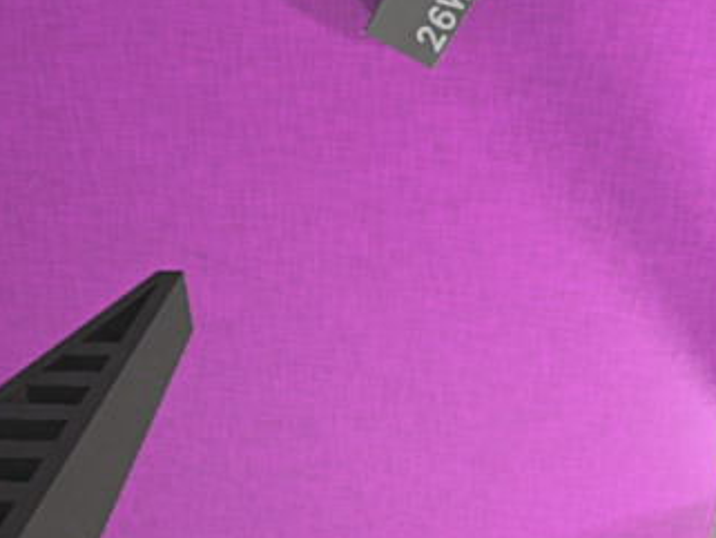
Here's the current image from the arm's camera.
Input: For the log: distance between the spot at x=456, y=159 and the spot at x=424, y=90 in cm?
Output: Around 3.9 centimetres.
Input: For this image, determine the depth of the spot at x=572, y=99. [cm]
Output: I'd say 41.2 centimetres.
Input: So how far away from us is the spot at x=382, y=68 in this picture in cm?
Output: It's 41.8 centimetres away.
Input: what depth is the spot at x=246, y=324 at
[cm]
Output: It's about 51.3 centimetres away.
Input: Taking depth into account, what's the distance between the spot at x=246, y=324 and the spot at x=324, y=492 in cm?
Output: That's roughly 12.9 centimetres.
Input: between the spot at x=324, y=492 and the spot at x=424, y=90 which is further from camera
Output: the spot at x=324, y=492
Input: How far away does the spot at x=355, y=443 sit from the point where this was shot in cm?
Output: I'd say 54.9 centimetres.
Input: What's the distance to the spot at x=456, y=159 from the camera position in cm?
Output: About 43.8 centimetres.
